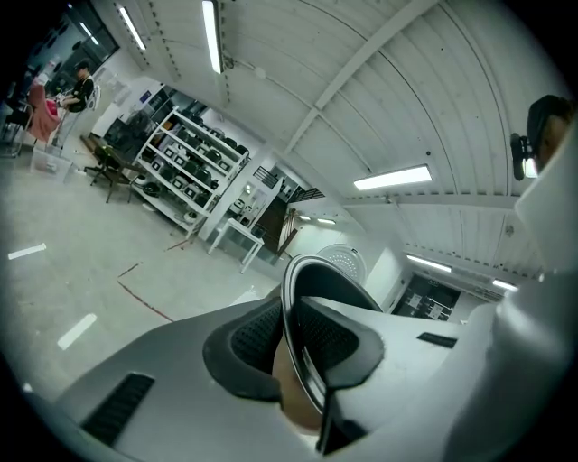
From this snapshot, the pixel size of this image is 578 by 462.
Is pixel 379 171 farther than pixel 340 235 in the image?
No

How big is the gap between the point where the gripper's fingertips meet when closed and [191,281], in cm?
181.3

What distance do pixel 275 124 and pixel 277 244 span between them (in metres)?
3.940

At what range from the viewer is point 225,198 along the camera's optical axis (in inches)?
106.76

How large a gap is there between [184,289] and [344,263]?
1.587m

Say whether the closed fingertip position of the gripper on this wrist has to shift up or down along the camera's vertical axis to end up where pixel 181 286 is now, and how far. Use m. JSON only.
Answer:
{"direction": "down", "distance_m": 0.552}

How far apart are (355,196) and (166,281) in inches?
148.67

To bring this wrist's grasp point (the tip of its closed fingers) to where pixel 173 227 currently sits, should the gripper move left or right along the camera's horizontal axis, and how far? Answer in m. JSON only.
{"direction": "left", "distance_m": 2.164}

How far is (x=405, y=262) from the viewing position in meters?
3.415

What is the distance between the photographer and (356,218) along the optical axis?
3878 millimetres

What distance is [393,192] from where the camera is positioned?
211.5 cm

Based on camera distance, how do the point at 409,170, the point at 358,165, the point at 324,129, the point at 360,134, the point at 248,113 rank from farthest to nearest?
1. the point at 248,113
2. the point at 358,165
3. the point at 324,129
4. the point at 360,134
5. the point at 409,170

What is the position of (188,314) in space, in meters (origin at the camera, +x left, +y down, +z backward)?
(0.922, 0.760, -0.949)

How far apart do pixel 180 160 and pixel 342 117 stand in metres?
2.920

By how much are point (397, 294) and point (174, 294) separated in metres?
5.506

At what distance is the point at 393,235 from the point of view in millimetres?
3099

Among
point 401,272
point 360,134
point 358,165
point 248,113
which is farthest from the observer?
point 401,272

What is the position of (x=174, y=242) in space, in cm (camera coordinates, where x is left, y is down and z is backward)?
(180.4, 18.1, -175.8)

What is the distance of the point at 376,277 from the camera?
3.083 metres

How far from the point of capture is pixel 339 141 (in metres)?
1.964

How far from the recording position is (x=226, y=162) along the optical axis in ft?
7.756

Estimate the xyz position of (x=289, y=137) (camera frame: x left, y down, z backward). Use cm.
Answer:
(1.7, -202.8, -262.8)

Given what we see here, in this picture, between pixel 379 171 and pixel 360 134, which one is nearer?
pixel 360 134

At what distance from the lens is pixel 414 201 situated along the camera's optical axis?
5.677 ft

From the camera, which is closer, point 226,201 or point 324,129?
point 324,129

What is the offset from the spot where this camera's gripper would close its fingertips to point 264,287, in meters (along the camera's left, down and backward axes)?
(0.524, 1.074, -2.457)

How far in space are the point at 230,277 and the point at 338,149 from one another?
289.2cm
